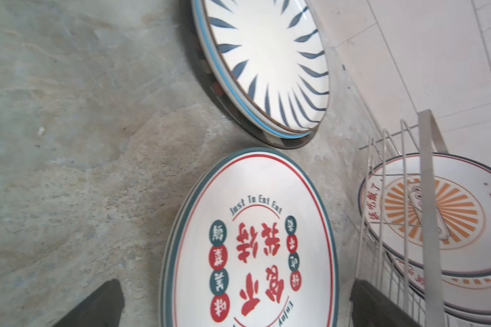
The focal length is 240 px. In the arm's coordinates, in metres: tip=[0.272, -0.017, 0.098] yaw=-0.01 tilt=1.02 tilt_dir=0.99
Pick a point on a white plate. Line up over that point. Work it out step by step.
White plate: at (486, 215)
Going straight down, the gripper lands at: (156, 279)
Error right in the picture ≈ 0.370 m
Error up in the picture ≈ 0.050 m
Picture right, in the arm's axes = (cos(yaw), sin(yaw)) = (cos(-0.01), sin(-0.01)) = (1.000, -0.010)
Picture up, in the arm's axes = (-sin(yaw), cos(yaw)) = (0.010, 1.000)
Move = error right × picture right + error up × picture up = 0.370 × (1.000, -0.010) + 0.050 × (0.010, 1.000) = (0.370, 0.046) m
Goal = tip + move = (0.272, -0.017) + (0.370, 0.046) = (0.642, 0.029) m
Length of the move = √(0.370² + 0.046²) = 0.373 m
Lined up before moving (within 0.02 m)? 0.373 ≥ 0.02, so no
